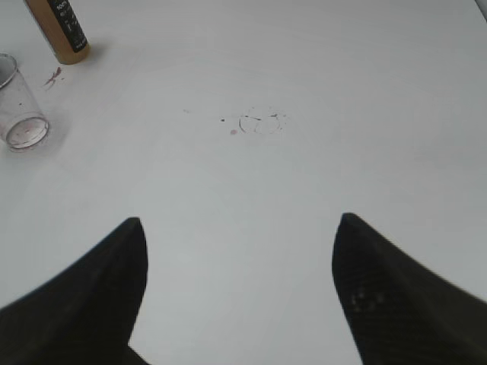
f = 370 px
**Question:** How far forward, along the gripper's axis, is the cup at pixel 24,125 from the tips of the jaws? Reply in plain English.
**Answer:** The cup at pixel 24,125: 12.6 in.

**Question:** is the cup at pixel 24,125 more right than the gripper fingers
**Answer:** No

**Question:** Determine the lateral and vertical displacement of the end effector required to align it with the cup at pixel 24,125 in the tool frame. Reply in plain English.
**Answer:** It's 9.5 in to the left and 2.4 in down.

